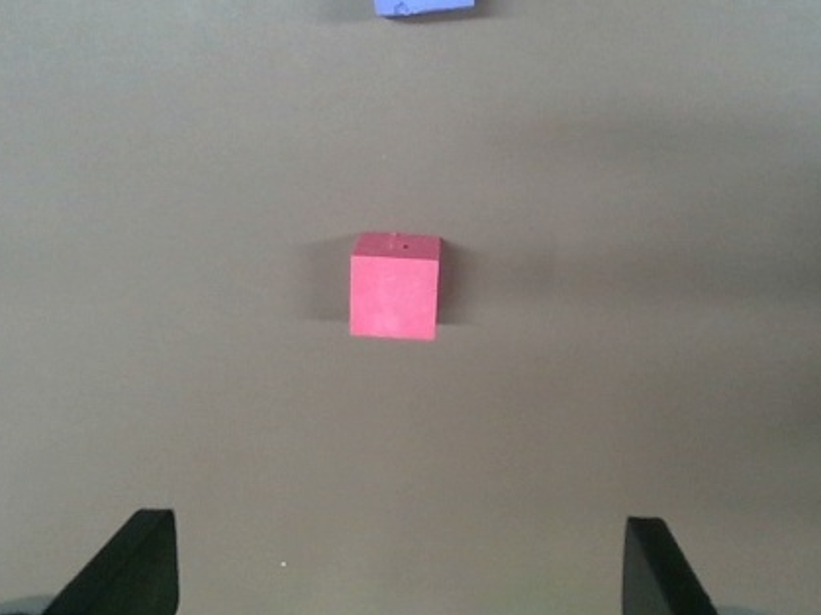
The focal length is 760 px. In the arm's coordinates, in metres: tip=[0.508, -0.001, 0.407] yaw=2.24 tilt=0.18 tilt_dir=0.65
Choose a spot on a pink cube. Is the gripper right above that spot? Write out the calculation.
Pink cube: at (396, 286)
Spot straight below the gripper: (435, 209)
Gap right in the image ≈ -0.027 m
Gap up in the image ≈ -0.042 m
Image right, in the arm's axes = (cos(yaw), sin(yaw)) = (cos(2.24), sin(2.24)) = (-0.620, 0.784)
Image up, in the arm's axes = (-sin(yaw), cos(yaw)) = (-0.784, -0.620)
Move = gap right × image right + gap up × image up = -0.027 × (-0.620, 0.784) + (-0.042) × (-0.784, -0.620) = (0.050, 0.005) m
Target = tip + move = (0.508, -0.001) + (0.050, 0.005) = (0.558, 0.004) m
Distance to move = √(0.050² + 0.005²) = 0.050 m
Lined up (within 0.02 m)? 0.050 ≥ 0.02, so no
